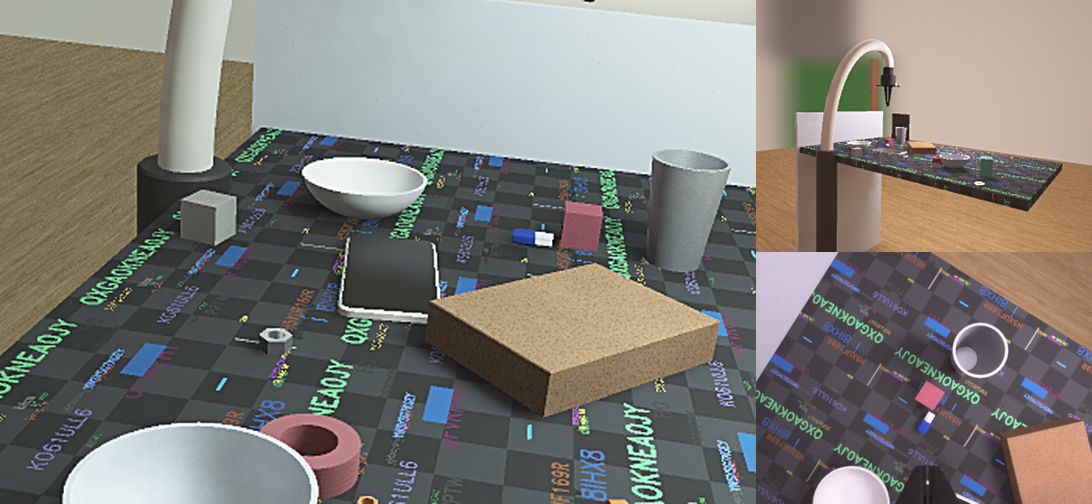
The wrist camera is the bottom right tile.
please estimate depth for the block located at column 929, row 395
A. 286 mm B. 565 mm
A
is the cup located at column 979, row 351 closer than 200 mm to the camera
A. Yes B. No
B
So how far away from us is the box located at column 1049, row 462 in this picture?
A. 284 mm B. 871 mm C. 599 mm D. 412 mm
A
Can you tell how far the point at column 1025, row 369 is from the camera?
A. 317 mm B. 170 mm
A
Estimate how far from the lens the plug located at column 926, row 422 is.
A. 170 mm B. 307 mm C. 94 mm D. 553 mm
B
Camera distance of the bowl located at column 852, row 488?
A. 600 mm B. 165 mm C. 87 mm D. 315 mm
D
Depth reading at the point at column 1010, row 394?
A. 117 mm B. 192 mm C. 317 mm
C
